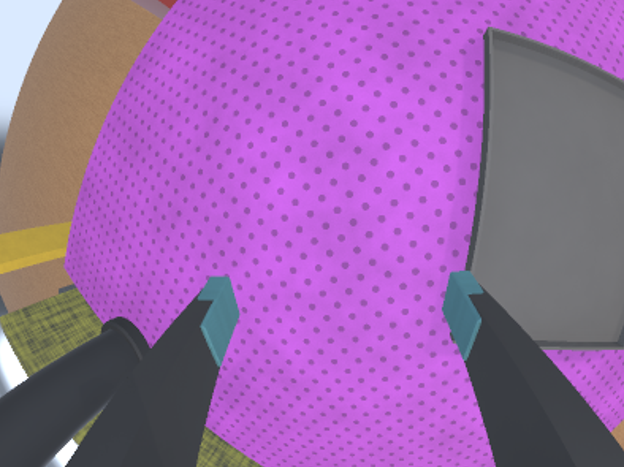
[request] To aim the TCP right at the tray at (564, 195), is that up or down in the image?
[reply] up
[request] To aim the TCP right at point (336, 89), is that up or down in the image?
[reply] up
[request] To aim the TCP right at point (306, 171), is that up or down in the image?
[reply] up
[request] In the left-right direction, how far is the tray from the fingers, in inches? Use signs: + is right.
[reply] 7.0
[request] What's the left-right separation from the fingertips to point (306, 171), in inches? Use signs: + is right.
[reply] -0.9
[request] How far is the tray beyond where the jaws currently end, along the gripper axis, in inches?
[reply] 3.3
